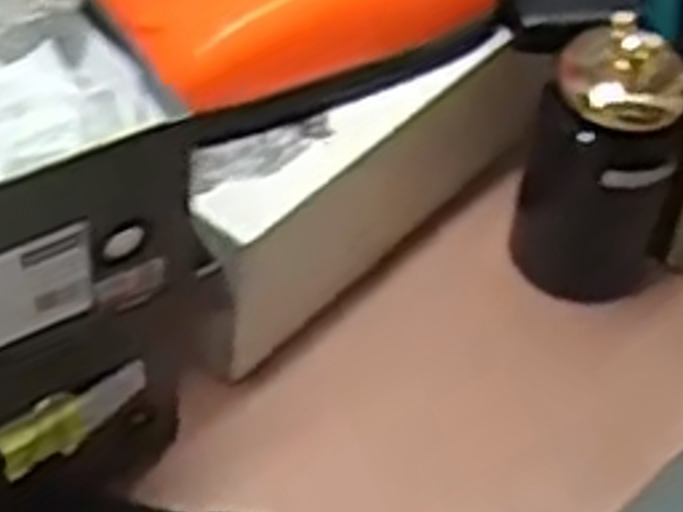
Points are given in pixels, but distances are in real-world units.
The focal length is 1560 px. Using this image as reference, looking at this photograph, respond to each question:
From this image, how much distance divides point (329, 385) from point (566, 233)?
0.511 feet

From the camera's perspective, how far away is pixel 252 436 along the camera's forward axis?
31.72 inches

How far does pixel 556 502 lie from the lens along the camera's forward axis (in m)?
0.80

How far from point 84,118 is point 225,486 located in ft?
0.86

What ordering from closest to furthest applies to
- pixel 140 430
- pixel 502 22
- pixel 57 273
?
pixel 57 273 → pixel 140 430 → pixel 502 22

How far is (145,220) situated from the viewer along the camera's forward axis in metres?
0.63

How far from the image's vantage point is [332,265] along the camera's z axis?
81.4cm

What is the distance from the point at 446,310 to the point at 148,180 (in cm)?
27.9

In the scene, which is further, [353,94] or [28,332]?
[353,94]

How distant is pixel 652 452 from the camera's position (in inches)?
33.01

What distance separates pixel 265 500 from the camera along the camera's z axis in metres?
0.79

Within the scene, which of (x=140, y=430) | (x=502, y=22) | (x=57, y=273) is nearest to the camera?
(x=57, y=273)

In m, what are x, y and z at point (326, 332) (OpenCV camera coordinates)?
(-0.008, 0.041, 0.846)

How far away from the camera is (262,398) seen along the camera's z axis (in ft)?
2.69

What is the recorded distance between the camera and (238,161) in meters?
0.77

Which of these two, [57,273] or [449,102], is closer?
[57,273]

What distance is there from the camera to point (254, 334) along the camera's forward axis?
79.5 centimetres

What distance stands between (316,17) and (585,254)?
21.8cm

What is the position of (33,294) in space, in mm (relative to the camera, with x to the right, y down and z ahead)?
(-120, 15, 611)

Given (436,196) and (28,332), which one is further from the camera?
(436,196)

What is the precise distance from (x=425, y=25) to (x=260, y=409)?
0.22 metres

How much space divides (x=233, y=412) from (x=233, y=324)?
4.9 centimetres

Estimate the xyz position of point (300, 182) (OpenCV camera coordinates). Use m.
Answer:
(-0.020, -0.036, 0.762)
